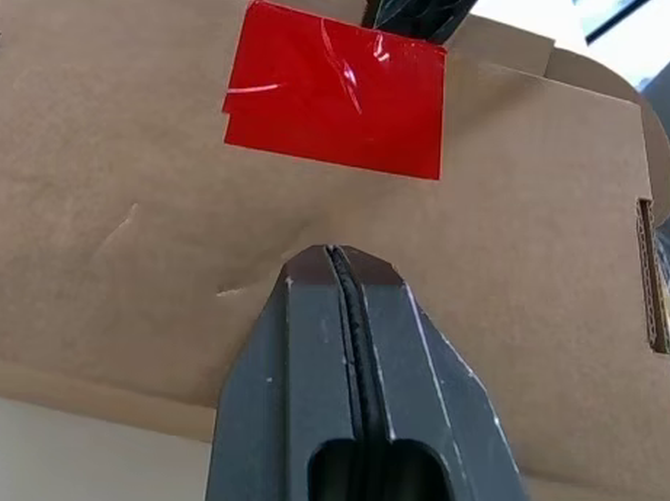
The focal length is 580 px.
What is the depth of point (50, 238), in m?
0.09
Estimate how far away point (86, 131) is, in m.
0.10
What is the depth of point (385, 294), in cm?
7.5
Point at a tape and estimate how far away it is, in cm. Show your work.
Position in the image: (335, 98)
Opposite edges: (231, 69), (444, 109)
Span in the image = sqrt((444 - 231)^2 + (109 - 69)^2) = 217 px
Physical span ≈ 4.5 cm
Depth = focal length * physical span / span in the image = 580 * 4.5 / 217 = 12.0 cm
